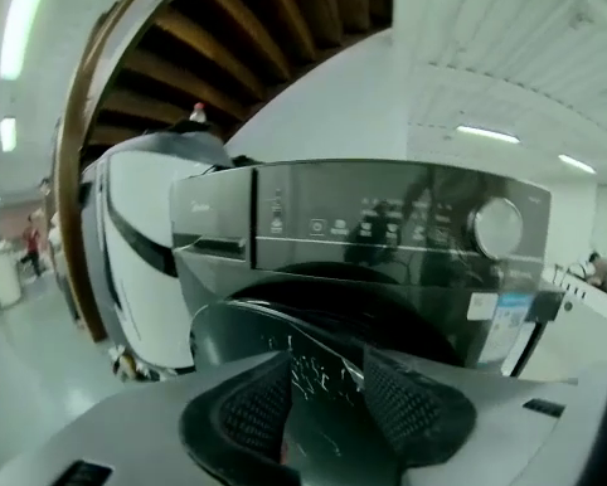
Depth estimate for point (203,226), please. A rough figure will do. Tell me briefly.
Roughly 295 mm from the viewpoint.
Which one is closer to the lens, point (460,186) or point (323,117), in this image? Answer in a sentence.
That would be point (460,186).
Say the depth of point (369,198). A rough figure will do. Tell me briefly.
About 201 mm from the camera.
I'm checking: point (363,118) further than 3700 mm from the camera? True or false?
false
